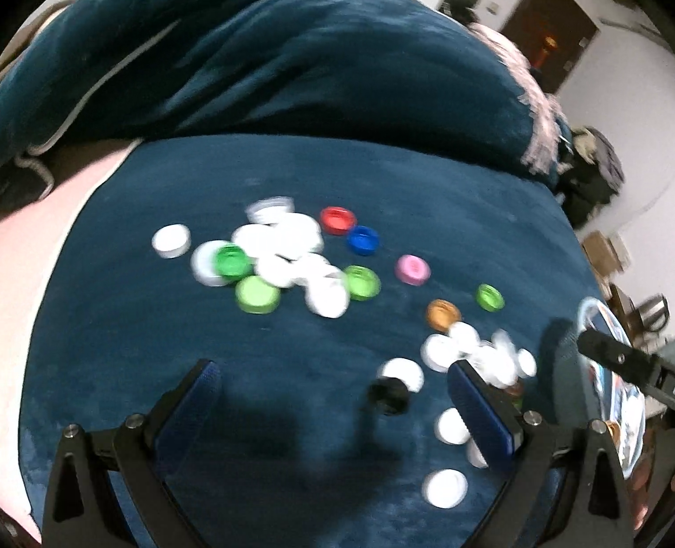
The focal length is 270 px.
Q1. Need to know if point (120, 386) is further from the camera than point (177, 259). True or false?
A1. false

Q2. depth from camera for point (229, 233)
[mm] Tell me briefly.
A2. Roughly 244 mm from the viewpoint.

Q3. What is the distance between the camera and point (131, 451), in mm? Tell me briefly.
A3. Around 46 mm.

